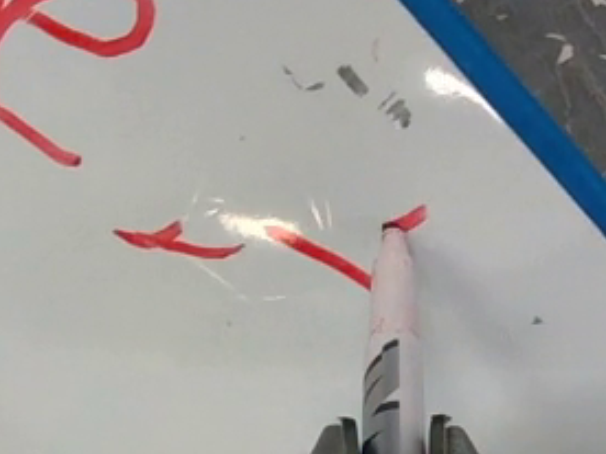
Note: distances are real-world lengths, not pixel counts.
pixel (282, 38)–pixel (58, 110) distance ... 5.2 centimeters
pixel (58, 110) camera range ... 20.0 centimeters
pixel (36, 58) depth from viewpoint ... 19.7 centimeters
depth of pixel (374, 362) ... 15.7 centimeters
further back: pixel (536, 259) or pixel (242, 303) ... pixel (242, 303)
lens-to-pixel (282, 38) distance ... 17.5 centimeters
